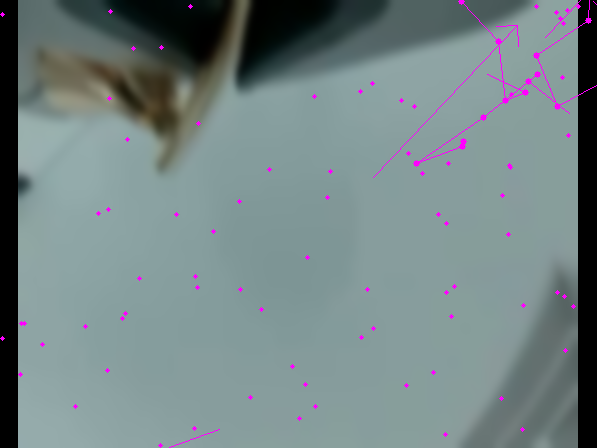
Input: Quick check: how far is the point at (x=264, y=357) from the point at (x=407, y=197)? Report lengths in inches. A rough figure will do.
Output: about 16 inches
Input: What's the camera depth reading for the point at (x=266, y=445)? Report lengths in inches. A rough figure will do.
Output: about 21 inches
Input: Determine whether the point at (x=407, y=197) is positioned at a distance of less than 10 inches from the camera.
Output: no
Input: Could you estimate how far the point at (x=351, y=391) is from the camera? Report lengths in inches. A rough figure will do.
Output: about 20 inches
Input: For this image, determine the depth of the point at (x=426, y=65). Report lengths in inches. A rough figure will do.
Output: about 19 inches
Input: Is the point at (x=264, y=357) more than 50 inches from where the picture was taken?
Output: no
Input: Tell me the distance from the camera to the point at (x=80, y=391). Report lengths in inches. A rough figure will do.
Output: about 21 inches
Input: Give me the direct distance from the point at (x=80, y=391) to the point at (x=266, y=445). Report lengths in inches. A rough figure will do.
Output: about 20 inches
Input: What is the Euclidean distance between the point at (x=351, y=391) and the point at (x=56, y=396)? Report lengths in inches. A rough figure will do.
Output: about 32 inches
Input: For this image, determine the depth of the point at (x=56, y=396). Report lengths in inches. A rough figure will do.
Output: about 21 inches
